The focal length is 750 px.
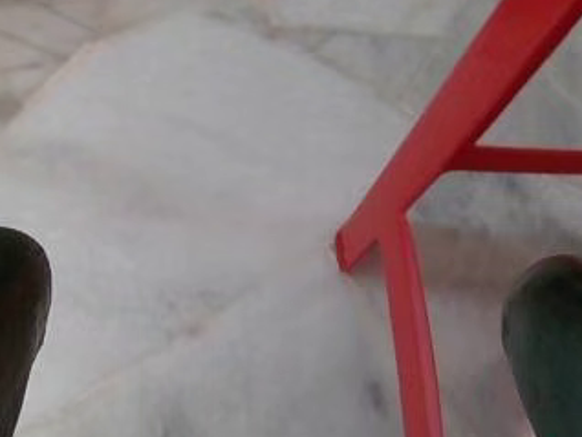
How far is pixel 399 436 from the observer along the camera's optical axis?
584mm

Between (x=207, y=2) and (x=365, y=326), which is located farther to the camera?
(x=207, y=2)

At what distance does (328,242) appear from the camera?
0.662 m

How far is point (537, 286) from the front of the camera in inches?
3.87

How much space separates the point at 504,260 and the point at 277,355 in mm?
228

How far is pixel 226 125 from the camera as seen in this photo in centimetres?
71.4

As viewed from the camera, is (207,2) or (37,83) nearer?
(37,83)

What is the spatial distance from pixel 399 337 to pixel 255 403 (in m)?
0.141

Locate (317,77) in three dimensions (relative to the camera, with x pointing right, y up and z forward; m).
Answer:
(0.026, 0.142, 0.759)

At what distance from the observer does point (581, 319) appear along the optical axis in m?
0.087

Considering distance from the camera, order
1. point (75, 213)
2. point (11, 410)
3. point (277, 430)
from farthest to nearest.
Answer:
point (75, 213)
point (277, 430)
point (11, 410)

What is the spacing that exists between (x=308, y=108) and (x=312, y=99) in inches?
0.47

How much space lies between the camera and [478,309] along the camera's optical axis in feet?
2.132

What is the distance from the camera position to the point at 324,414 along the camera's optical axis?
585 mm

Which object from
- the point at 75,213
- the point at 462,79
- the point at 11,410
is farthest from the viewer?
the point at 75,213

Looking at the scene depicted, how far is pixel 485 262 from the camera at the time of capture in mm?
675

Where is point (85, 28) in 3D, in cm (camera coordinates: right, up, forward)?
(-21.4, 19.7, 75.8)

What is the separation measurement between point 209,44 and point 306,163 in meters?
0.173

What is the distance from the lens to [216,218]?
661mm

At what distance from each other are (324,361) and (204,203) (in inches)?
7.05

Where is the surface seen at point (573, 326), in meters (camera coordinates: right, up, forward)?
(0.032, -0.013, 0.087)

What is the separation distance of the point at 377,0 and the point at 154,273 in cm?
40.6
